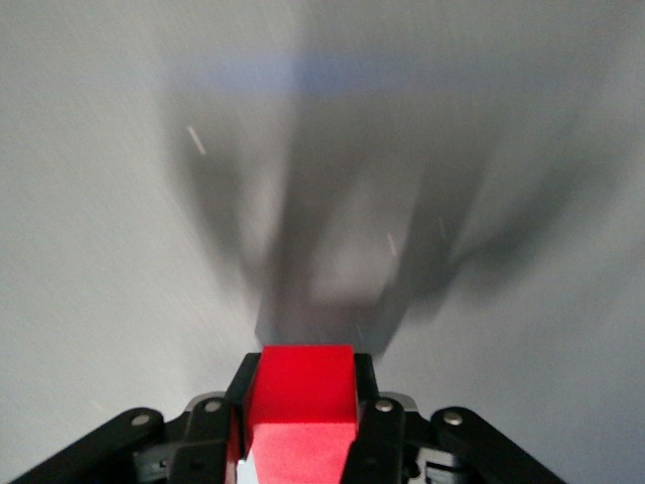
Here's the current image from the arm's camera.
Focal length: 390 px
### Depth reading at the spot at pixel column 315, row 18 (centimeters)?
9.8 cm

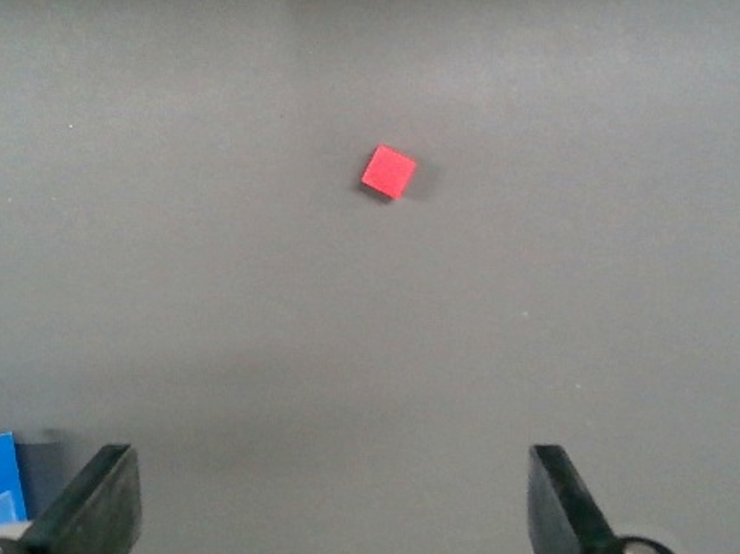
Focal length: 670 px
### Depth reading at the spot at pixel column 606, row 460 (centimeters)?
65.0 cm

